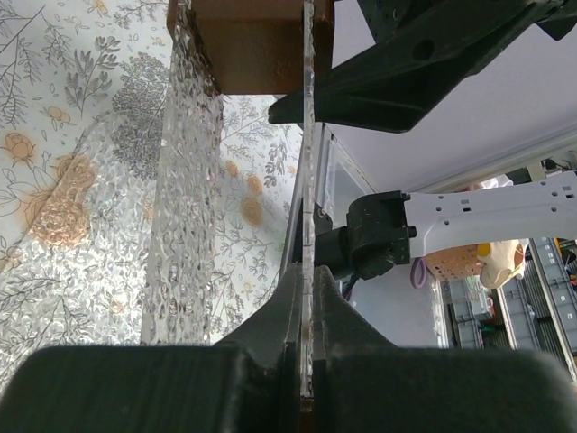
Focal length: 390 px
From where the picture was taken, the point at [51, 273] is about 276 millimeters away.
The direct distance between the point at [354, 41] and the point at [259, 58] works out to 483 millimeters.
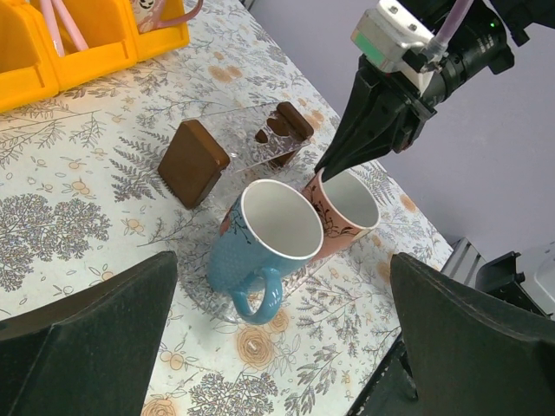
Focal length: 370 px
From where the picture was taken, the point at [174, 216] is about 395 millimeters away.
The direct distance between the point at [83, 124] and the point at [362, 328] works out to 390 millimeters.
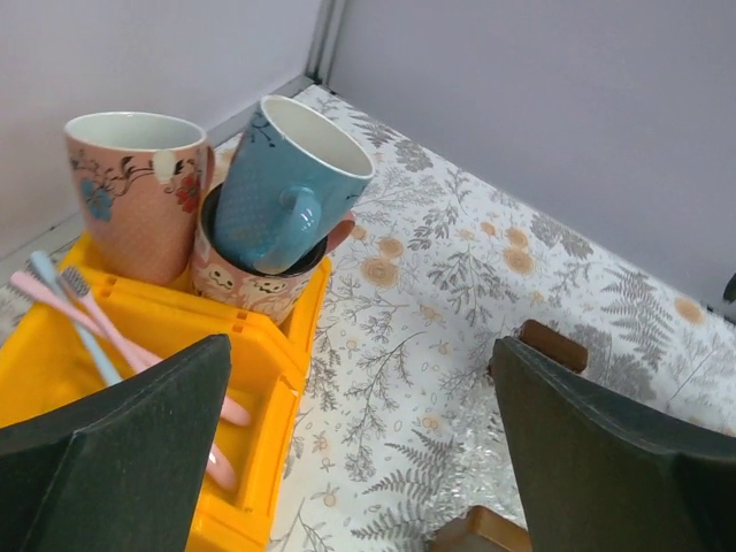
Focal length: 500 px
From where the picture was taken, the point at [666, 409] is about 507 millimeters away.
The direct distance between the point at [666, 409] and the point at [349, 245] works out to 373 millimeters.
